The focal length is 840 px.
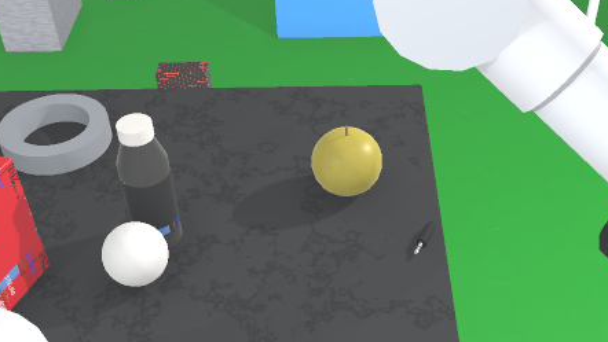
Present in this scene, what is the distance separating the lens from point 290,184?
856 mm

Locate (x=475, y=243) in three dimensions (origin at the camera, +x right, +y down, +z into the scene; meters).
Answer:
(0.432, 0.183, 2.092)

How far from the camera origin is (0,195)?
0.698 m

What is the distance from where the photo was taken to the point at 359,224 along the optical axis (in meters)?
0.805

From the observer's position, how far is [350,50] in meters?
2.840

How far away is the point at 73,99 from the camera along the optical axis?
0.948m

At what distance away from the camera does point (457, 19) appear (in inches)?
14.34

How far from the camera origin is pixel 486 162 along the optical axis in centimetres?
234.3

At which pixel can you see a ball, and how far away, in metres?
(135,254), 0.718 metres

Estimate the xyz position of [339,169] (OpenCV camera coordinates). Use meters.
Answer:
(0.034, -0.001, 0.797)

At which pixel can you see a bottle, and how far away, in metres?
(146,177), 0.735 metres

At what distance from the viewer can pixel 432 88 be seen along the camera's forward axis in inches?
104.05
